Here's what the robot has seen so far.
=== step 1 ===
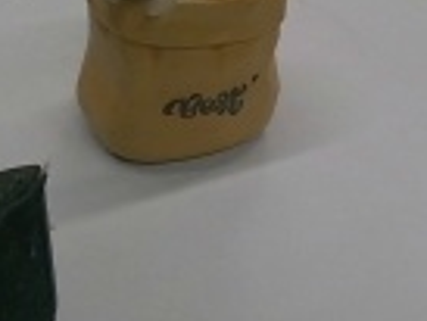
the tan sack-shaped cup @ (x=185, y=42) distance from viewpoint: 24.4 centimetres
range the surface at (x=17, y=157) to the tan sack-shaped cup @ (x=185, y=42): 9.2 centimetres
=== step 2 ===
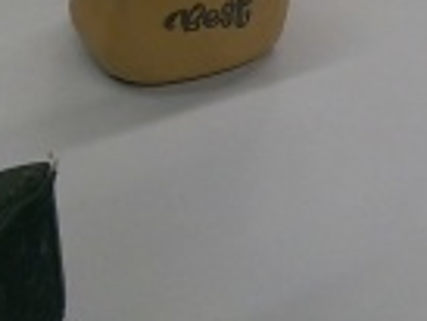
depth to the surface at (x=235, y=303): 20.3 centimetres
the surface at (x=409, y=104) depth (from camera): 26.2 centimetres
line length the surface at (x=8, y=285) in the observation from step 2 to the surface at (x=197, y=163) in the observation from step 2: 16.0 centimetres
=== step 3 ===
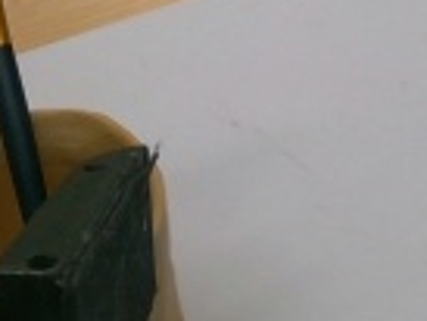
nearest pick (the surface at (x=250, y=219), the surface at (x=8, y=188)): the surface at (x=8, y=188)
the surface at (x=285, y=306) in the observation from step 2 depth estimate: 20.2 centimetres
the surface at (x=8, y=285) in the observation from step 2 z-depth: 8.1 centimetres
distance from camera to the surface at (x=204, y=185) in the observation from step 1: 28.0 centimetres
